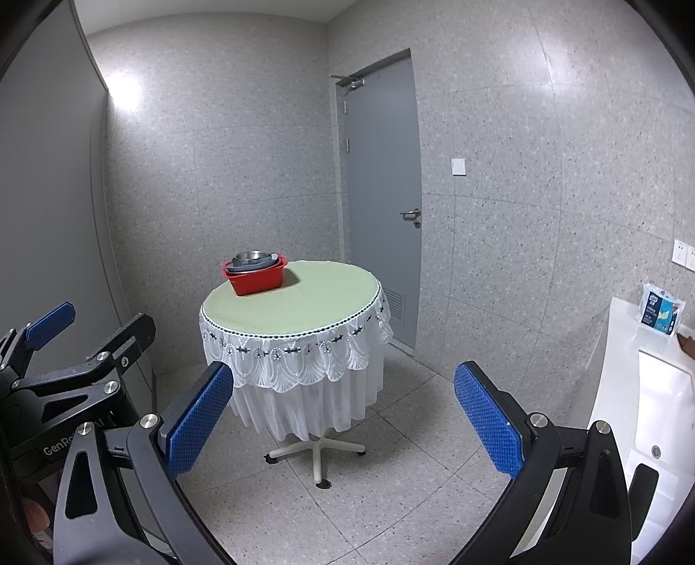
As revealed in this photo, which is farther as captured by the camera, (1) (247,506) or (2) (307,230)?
(2) (307,230)

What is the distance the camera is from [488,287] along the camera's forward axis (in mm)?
1187

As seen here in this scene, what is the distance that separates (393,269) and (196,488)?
1.843m

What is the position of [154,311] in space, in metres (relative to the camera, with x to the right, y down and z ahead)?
(-1.477, 0.159, 1.771)

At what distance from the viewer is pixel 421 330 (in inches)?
67.39

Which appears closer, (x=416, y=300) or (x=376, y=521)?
(x=376, y=521)

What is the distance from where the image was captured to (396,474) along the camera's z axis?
1.008 meters

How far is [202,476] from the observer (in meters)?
0.975

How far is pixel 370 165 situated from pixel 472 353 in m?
1.456

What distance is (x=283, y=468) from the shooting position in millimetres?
1077

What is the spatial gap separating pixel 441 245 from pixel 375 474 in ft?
3.990

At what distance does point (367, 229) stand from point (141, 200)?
5.820 feet

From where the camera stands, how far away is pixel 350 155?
2.043 metres

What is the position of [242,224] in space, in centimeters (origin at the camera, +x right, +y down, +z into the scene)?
(-77.6, -53.0, 198.0)

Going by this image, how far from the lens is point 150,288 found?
5.597 ft

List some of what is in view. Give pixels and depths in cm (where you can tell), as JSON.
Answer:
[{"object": "table", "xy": [304, 300], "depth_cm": 74.6}, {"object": "sink", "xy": [660, 409]}, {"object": "white counter", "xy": [626, 348]}, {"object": "tissue pack", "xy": [660, 313]}, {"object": "tub", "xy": [256, 278], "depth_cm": 81.6}]

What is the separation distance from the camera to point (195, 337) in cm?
202.2

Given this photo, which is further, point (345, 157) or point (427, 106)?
point (345, 157)
